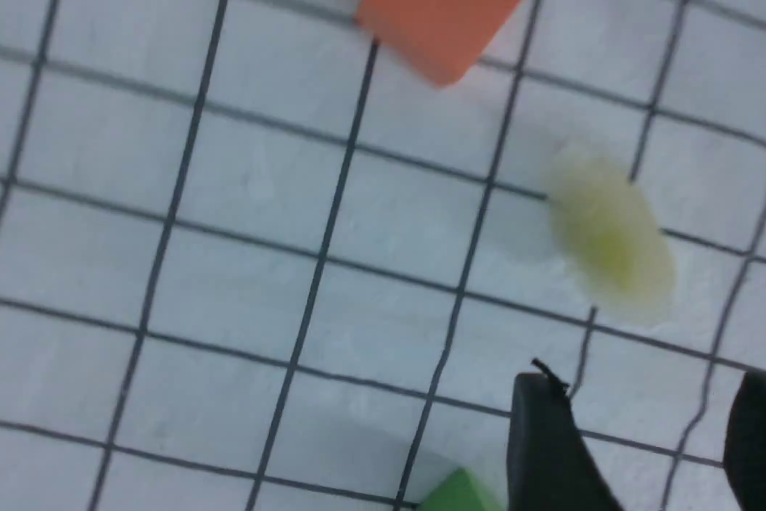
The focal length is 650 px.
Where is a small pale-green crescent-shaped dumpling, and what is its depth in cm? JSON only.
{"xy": [609, 237], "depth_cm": 22.8}
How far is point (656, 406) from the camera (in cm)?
23.7
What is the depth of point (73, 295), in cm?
20.5
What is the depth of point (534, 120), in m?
0.223
